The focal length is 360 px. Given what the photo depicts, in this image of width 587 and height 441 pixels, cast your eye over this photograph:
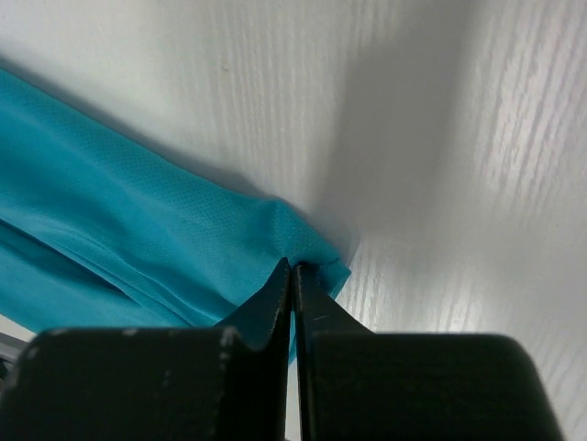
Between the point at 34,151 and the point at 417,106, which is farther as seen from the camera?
the point at 34,151

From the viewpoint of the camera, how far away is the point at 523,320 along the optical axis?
0.458 feet

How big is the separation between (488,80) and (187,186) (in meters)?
0.112

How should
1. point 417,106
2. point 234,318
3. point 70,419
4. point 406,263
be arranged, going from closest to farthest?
point 70,419
point 234,318
point 417,106
point 406,263

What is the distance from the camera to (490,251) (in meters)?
0.128

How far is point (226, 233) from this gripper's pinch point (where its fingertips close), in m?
0.030

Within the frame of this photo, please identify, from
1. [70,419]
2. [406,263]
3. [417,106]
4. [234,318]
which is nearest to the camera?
[70,419]

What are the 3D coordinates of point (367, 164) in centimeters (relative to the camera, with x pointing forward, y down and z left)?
(12.5, -1.9, -2.5)

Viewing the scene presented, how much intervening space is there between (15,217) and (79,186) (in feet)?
0.174

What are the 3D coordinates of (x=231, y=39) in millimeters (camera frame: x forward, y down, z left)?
(115, -57, 21)

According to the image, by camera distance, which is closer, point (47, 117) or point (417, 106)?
point (417, 106)

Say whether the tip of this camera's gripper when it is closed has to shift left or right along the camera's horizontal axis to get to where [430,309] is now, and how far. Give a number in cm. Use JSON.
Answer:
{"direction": "right", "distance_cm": 5.8}

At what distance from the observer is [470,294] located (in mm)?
141

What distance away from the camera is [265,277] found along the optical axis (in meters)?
0.157

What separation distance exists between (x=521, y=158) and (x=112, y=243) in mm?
175

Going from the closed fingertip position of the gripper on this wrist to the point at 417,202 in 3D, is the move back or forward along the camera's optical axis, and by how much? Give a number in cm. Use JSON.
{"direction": "back", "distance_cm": 2.3}

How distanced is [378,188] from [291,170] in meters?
0.033

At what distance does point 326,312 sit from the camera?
90mm

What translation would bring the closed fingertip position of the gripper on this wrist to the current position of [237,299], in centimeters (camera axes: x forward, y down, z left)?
(2.0, 2.1, 2.7)

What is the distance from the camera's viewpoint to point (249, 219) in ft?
0.476

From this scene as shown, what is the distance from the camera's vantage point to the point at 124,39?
12.8 centimetres

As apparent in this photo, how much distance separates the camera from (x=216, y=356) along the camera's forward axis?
0.110 ft

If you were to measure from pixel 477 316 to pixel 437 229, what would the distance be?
4.6 centimetres

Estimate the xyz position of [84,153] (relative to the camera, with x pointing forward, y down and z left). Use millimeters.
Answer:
(152, -28, 90)

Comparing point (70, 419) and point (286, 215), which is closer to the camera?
point (70, 419)

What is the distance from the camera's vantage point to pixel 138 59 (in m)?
0.130

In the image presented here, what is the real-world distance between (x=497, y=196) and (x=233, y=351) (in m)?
0.110
